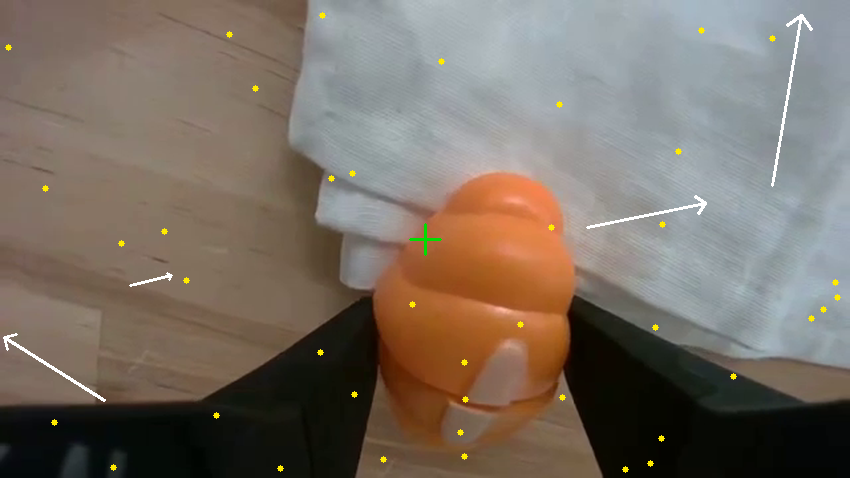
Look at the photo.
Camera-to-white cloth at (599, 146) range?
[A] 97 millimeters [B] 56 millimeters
[A]

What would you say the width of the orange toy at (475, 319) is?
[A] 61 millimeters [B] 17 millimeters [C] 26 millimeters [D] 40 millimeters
[D]

